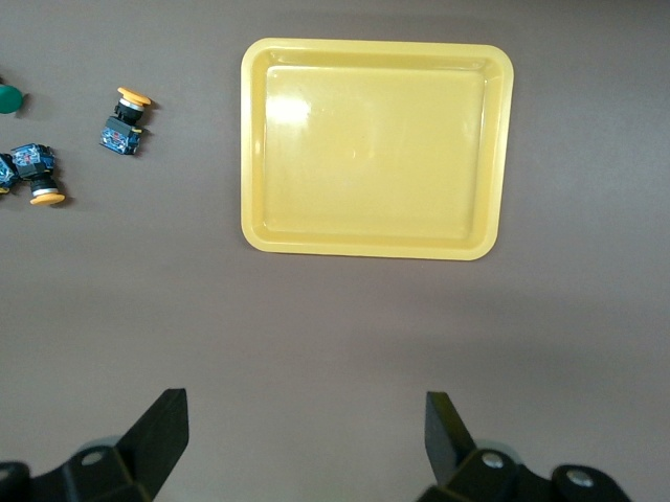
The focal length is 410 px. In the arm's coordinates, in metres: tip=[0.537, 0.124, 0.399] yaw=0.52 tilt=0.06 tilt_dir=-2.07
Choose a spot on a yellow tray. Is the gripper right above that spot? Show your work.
Yellow tray: at (375, 140)
Where the gripper would land: (340, 255)
Gap right in the image ≈ 0.048 m
Gap up in the image ≈ 0.151 m
Image right, in the arm's axes = (cos(yaw), sin(yaw)) = (cos(0.52), sin(0.52)) = (0.868, 0.497)
Image up, in the arm's axes = (-sin(yaw), cos(yaw)) = (-0.497, 0.868)
Move = gap right · image right + gap up · image up = 0.048 · (0.868, 0.497) + 0.151 · (-0.497, 0.868) = (-0.033, 0.155) m
Target = tip + move = (0.537, 0.124) + (-0.033, 0.155) = (0.504, 0.279) m
Distance to move = √((-0.033)² + 0.155²) = 0.158 m
Lined up (within 0.02 m)? 0.158 ≥ 0.02, so no
